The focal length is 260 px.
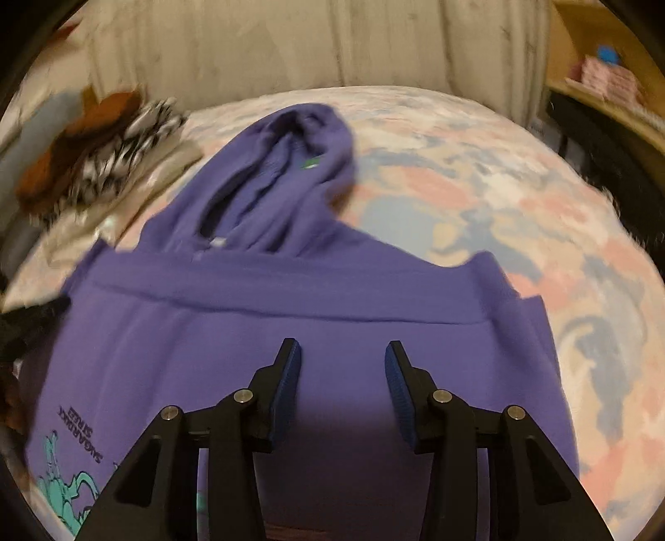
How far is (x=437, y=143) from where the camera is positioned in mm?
418

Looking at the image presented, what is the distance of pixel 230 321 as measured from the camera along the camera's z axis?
0.158 metres

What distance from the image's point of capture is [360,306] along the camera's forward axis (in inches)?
6.48

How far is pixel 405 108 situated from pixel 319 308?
2.321ft

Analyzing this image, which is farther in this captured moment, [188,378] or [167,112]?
[167,112]

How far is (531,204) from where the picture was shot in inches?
11.66

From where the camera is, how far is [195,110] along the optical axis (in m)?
1.087

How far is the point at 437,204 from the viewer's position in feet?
0.916

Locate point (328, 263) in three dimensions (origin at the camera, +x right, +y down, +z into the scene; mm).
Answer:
(-7, -13, 196)

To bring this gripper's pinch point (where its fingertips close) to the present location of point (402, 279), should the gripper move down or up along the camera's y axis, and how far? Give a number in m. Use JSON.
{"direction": "up", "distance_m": 0.037}

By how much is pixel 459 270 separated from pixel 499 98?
134.8cm

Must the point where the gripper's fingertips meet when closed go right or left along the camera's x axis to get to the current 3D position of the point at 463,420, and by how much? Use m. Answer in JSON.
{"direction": "right", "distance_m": 0.039}

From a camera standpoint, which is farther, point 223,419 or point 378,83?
point 378,83

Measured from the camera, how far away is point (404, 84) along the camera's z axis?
1.008 meters

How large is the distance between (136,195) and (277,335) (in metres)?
0.415

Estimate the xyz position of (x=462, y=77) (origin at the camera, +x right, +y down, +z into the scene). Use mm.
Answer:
(640, -1041, 878)

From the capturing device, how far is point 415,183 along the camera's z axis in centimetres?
30.9

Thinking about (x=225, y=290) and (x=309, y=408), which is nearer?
(x=309, y=408)

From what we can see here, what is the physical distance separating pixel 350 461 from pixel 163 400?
0.116 meters

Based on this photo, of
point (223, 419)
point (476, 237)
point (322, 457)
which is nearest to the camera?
point (223, 419)

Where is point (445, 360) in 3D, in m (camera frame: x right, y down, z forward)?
(0.063, 0.047, 0.136)

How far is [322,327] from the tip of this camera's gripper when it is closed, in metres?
0.029

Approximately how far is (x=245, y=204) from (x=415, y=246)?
18.8 cm

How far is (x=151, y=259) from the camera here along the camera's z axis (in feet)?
0.639

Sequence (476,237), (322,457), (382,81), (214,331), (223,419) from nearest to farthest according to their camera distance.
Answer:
(223,419) < (322,457) < (214,331) < (476,237) < (382,81)

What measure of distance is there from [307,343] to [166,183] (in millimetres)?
454

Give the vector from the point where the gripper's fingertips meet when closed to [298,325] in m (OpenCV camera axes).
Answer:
(-0.025, -0.009, 0.027)
